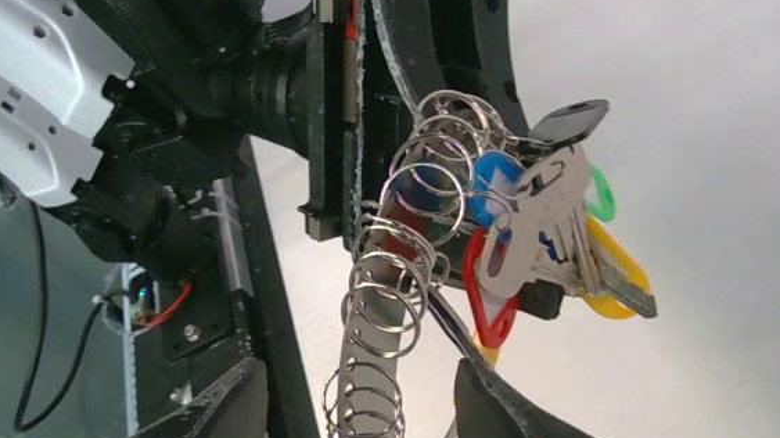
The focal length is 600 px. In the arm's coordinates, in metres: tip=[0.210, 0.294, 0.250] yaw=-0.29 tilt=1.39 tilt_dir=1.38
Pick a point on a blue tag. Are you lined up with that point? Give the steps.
Blue tag: pixel (498, 171)
Where the gripper would land, going straight down: (389, 392)
Offset right in the image: about 0.036 m
Offset up in the image: about 0.069 m
Image right, in the arm's axes = (cos(yaw), sin(yaw)) = (cos(-0.29), sin(-0.29)) = (0.958, -0.286)
Image up, in the arm's axes = (-sin(yaw), cos(yaw)) = (0.286, 0.958)
Move = offset right * image right + offset up * image up = 0.036 * (0.958, -0.286) + 0.069 * (0.286, 0.958) = (0.054, 0.056) m
New position = tip + move = (0.210, 0.294) + (0.054, 0.056) = (0.264, 0.350) m
Length of the move = sqrt(0.054^2 + 0.056^2) = 0.078 m
Lined up (within 0.02 m)? 0.078 >= 0.02, so no
